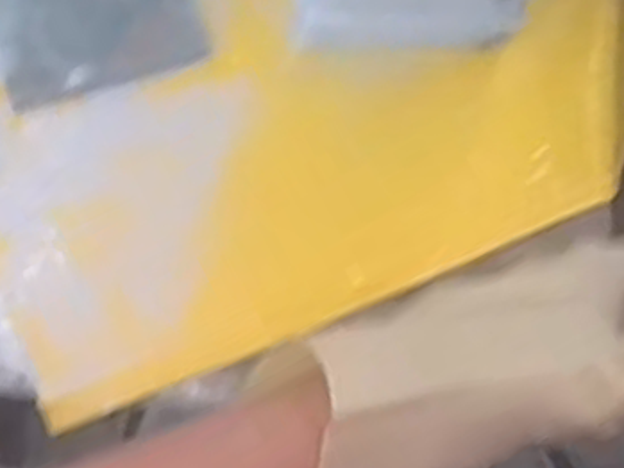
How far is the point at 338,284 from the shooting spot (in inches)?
20.50

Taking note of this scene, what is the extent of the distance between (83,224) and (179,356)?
0.254 feet

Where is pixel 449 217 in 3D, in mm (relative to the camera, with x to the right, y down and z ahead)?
(64, -8, 531)

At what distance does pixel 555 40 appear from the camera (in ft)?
1.817

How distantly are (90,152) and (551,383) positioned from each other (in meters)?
0.248

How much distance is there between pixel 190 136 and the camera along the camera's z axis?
1.671ft

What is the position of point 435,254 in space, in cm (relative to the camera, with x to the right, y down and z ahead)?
(5.7, 1.0, 52.6)

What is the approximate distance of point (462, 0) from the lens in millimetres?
491

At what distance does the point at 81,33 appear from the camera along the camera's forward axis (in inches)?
20.18

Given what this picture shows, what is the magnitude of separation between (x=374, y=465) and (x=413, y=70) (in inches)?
9.84

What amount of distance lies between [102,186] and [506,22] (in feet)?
0.654

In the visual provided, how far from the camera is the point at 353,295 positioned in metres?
0.521

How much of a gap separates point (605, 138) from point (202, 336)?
21.4 centimetres

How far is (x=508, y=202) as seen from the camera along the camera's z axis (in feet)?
1.754

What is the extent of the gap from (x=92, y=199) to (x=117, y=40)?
8.0 cm

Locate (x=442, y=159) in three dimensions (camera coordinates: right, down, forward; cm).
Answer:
(6.1, -3.6, 53.6)

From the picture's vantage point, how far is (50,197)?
1.608ft

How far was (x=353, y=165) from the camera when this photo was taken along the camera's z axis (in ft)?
1.725
